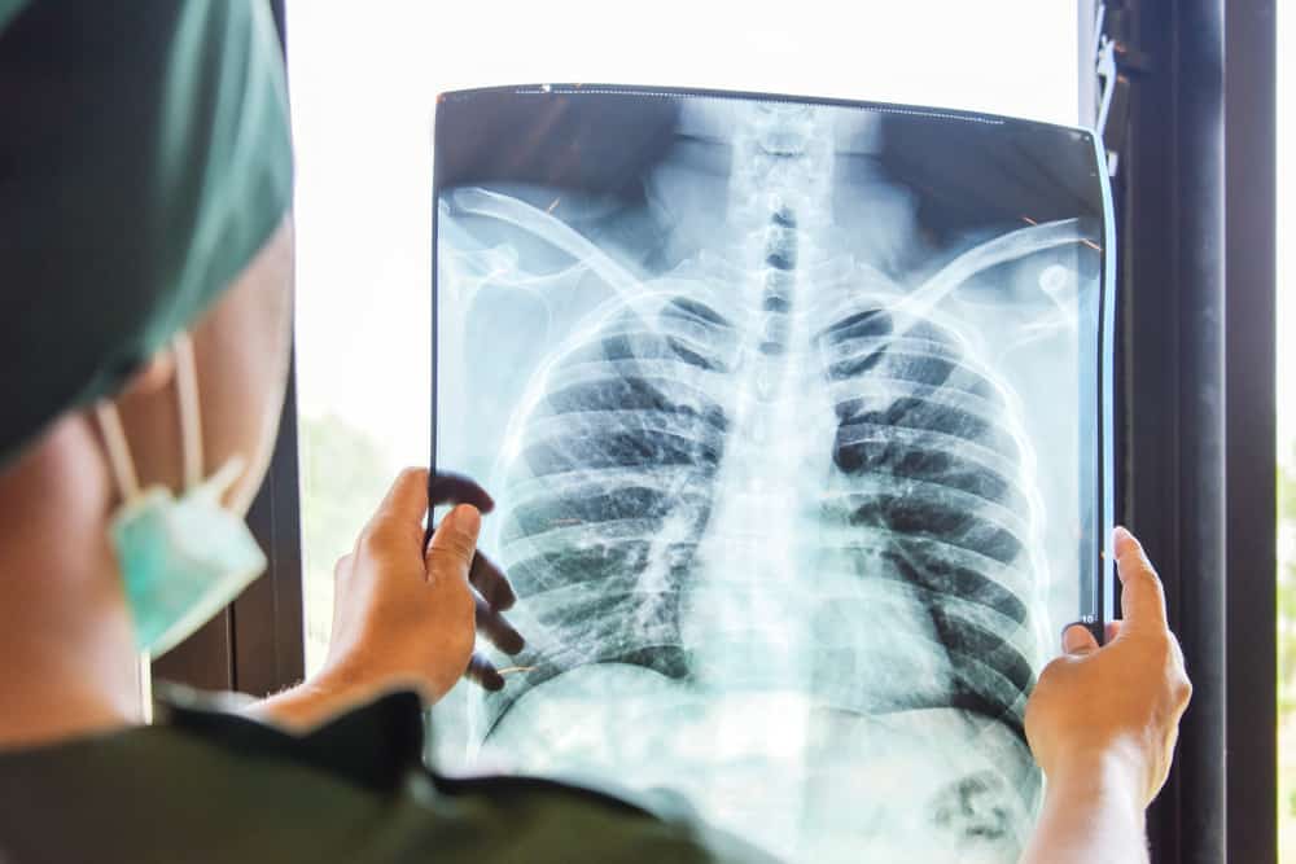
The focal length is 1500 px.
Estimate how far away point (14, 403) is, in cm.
55.6
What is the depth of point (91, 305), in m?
0.562
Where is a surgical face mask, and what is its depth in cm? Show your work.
Position in the image: (176, 531)
Endpoints: (176, 340), (184, 637)
Apparent size = √((184 − 176)² + (637 − 340)²) = 297 px
Actual size ≈ 12.5 cm
Distance from the camera = focal length × actual size / apparent size = 1500 × 12.5 / 297 = 63.1 cm
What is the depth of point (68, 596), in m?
0.594
